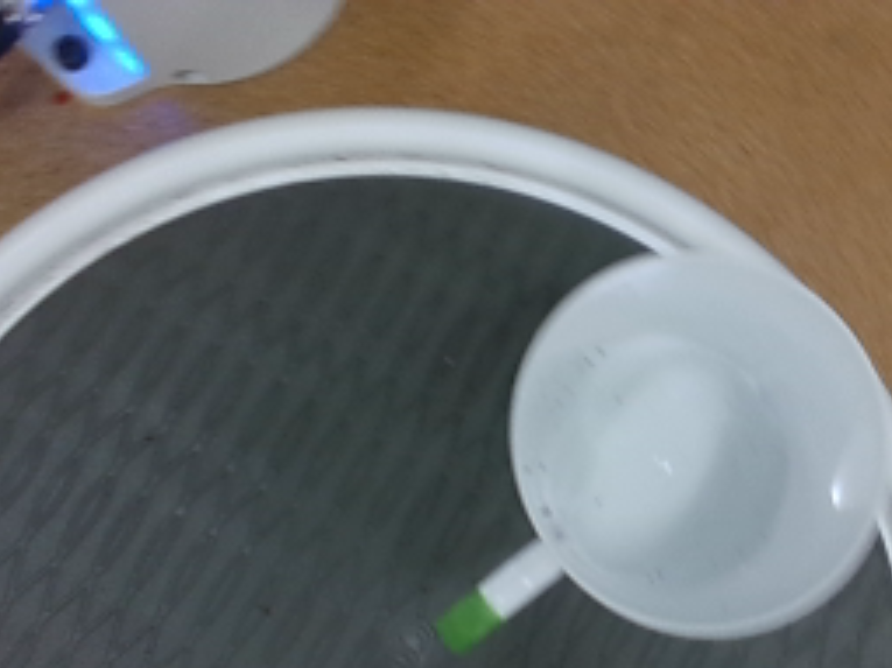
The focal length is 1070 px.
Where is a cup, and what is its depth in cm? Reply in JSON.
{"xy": [697, 428], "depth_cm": 27.5}
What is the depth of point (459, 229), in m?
0.29
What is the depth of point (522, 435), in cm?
20.7
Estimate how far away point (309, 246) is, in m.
0.29
